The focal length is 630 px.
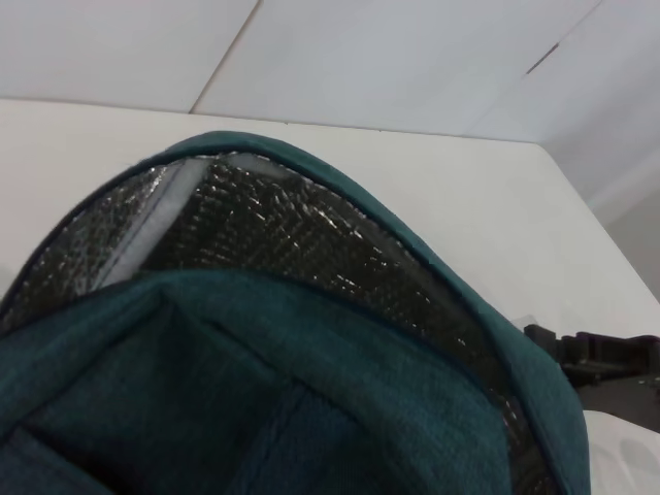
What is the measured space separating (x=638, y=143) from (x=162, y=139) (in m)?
0.916

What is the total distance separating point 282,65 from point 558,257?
0.423m

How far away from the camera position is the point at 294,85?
51.2cm

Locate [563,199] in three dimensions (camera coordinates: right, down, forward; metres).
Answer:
(0.319, -0.068, 0.841)

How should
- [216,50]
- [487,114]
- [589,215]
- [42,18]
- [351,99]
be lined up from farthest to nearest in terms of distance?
[589,215], [487,114], [351,99], [216,50], [42,18]

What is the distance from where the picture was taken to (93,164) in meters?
0.404

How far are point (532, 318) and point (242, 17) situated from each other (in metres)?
0.399

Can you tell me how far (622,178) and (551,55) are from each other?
0.695m

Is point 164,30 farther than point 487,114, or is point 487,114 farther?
point 487,114

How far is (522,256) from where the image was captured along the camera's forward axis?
0.684 meters

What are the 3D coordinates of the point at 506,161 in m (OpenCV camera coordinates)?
(0.233, -0.113, 0.801)

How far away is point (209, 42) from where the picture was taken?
1.404ft

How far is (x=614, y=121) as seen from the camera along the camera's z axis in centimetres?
92.7

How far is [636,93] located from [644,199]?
72.3 cm

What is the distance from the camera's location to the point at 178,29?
406 mm

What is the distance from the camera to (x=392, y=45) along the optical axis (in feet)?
1.707

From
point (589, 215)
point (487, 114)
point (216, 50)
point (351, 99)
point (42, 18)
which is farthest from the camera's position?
point (589, 215)

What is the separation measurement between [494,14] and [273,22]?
21.6 centimetres

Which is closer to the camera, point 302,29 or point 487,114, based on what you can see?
point 302,29

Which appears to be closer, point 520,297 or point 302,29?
point 302,29

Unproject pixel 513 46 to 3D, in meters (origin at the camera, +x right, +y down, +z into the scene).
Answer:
(0.182, -0.196, 0.608)

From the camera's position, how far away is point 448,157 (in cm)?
71.3

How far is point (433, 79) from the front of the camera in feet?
1.959
